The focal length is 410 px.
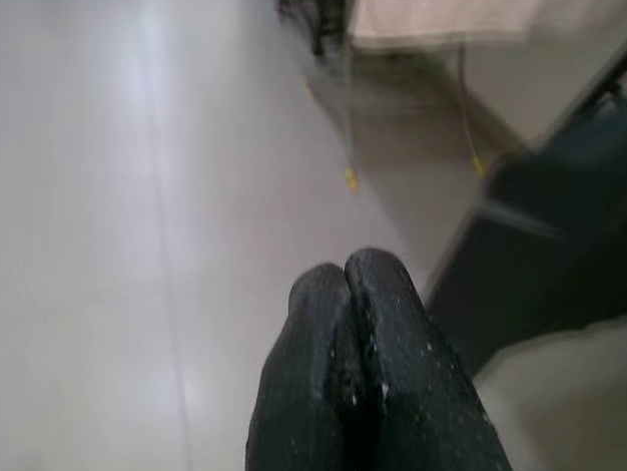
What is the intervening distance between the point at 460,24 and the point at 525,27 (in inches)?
5.54

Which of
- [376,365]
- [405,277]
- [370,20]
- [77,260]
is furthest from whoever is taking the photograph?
[77,260]

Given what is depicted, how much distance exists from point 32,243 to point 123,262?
0.204 m

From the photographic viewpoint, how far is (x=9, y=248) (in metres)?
0.880

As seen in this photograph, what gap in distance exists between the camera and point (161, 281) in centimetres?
87.7

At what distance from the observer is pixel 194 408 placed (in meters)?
0.736

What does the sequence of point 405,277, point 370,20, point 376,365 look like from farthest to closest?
point 370,20
point 405,277
point 376,365

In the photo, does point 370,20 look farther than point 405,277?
Yes

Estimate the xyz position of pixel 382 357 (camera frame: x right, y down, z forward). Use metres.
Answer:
(0.010, 0.019, 0.063)

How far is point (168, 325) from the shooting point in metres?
0.823

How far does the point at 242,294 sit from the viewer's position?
2.881 feet

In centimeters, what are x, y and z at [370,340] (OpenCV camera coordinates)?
(0.9, 1.7, 6.5)

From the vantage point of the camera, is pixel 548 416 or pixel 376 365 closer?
pixel 376 365

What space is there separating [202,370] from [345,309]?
30.68 inches

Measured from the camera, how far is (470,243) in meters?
0.367

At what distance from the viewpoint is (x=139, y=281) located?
2.858 feet

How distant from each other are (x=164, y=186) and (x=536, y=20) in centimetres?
89.2

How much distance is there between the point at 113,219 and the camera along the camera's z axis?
0.955 metres

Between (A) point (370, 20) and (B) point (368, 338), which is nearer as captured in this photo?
(B) point (368, 338)

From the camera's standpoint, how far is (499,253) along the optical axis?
357 millimetres

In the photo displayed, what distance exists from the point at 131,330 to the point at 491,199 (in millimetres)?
730

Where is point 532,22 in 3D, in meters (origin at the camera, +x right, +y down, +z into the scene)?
(0.414, -0.403, 0.771)

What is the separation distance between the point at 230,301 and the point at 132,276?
0.719 feet
